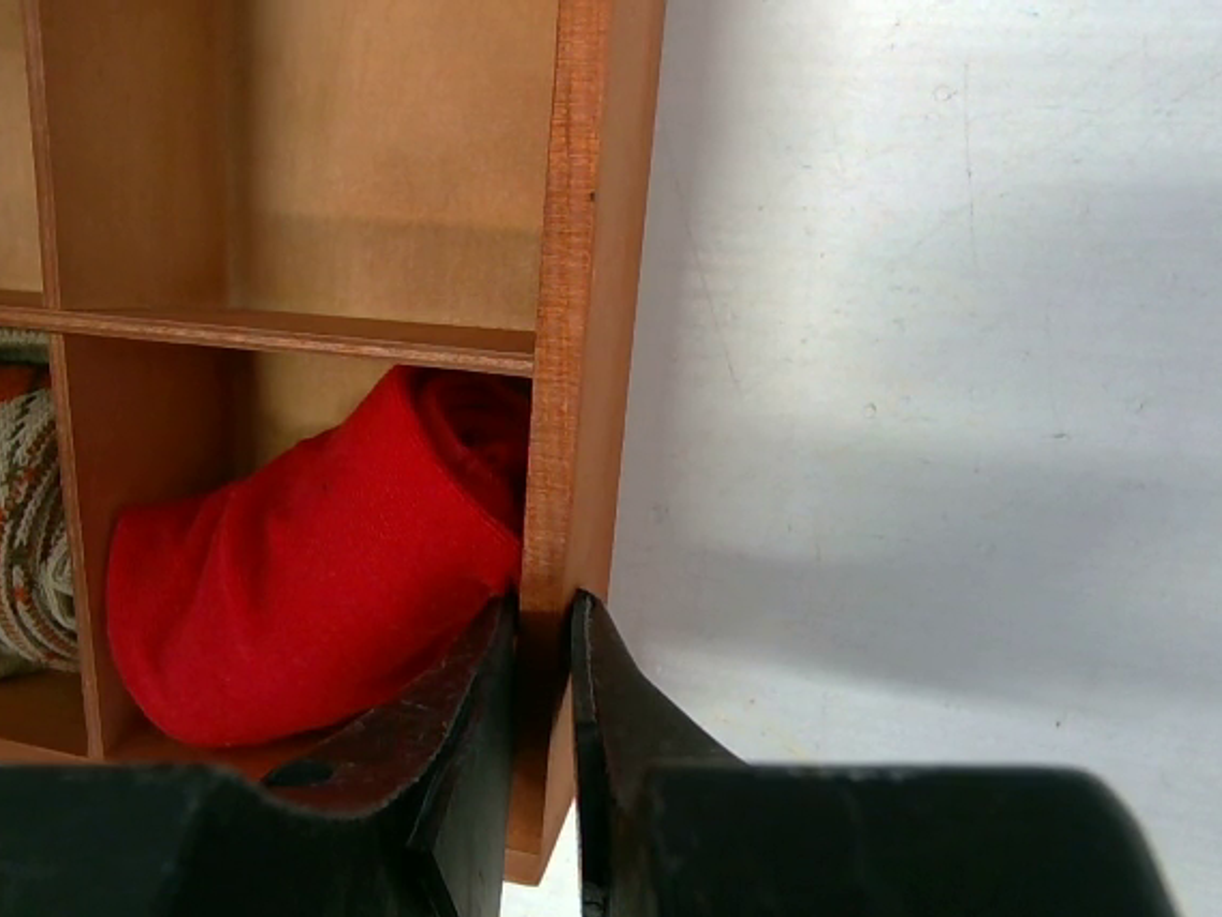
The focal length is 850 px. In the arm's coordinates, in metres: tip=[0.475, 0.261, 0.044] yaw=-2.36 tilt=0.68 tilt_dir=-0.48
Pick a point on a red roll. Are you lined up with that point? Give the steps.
Red roll: at (301, 583)
Going straight down, the gripper lands at: (583, 567)
Error right in the image ≈ -0.035 m
Error up in the image ≈ 0.010 m
Image right, in the arm's axes = (cos(yaw), sin(yaw)) = (cos(-2.36), sin(-2.36)) = (-0.710, -0.704)
Image up, in the arm's axes = (-sin(yaw), cos(yaw)) = (0.704, -0.710)
Move = error right * image right + error up * image up = -0.035 * (-0.710, -0.704) + 0.010 * (0.704, -0.710) = (0.032, 0.018) m
Target = tip + move = (0.475, 0.261) + (0.032, 0.018) = (0.507, 0.279) m
Distance to move = sqrt(0.032^2 + 0.018^2) = 0.037 m
Lined up (within 0.02 m)? 0.037 >= 0.02, so no
